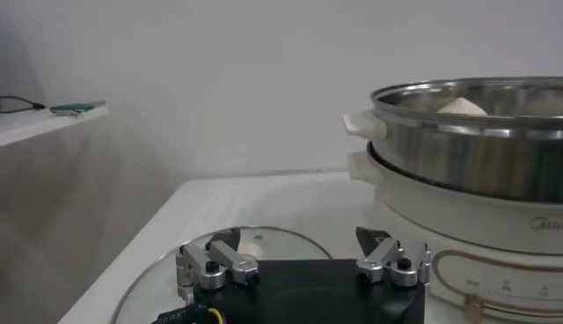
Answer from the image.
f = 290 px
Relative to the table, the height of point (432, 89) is 21.0cm.
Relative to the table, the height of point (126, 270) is 0.0cm.
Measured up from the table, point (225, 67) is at 26.1cm.
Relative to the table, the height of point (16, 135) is 20.6cm.
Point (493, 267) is 8.0cm above the table.
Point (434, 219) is 11.4cm above the table.
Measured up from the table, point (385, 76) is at 21.5cm.
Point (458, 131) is 20.7cm above the table.
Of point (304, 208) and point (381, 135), point (381, 135) is higher.
